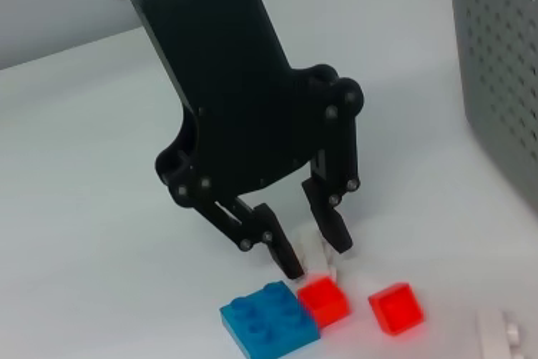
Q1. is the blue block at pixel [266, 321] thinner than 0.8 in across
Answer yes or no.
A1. No.

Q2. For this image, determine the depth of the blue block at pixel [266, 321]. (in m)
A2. Around 0.364 m.

